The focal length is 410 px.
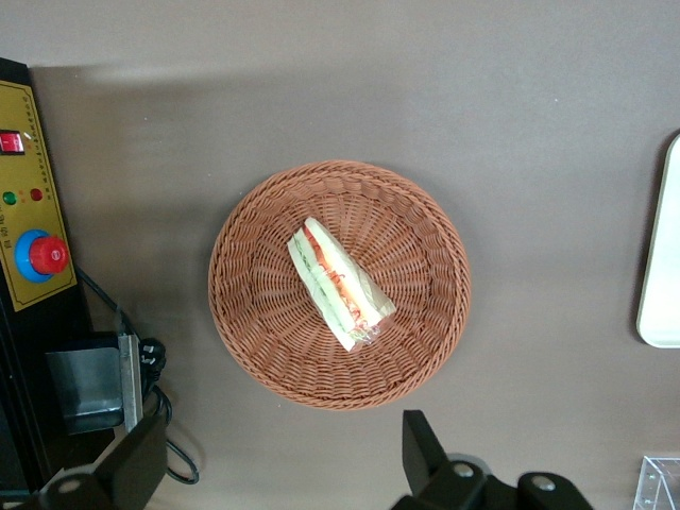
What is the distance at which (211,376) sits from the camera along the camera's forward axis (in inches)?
21.95

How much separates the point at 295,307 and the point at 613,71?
442 mm

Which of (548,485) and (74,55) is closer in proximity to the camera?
(548,485)

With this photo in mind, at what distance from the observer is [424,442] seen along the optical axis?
0.12 m

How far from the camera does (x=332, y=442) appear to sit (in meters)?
0.58

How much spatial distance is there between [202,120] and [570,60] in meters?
0.41

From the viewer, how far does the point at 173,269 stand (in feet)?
1.71

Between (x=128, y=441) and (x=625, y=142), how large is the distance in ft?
1.77

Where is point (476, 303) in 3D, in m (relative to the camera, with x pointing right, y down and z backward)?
(0.167, 0.054, -0.513)

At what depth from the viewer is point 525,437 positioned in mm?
560

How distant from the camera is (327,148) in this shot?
473mm

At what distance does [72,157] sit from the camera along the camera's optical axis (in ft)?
1.60

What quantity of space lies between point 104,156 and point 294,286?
274 mm

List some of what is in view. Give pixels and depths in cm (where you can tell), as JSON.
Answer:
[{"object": "round reddish-brown basket", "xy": [247, 319], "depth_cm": 50.2}, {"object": "sandwich", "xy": [337, 283], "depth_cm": 41.6}, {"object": "cream tray", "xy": [665, 265]}]

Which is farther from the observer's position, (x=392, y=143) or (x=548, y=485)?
(x=392, y=143)

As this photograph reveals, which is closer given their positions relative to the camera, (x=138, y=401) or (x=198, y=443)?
(x=138, y=401)

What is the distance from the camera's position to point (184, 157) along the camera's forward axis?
484 mm

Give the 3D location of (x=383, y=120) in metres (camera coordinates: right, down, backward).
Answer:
(0.045, -0.157, -0.463)
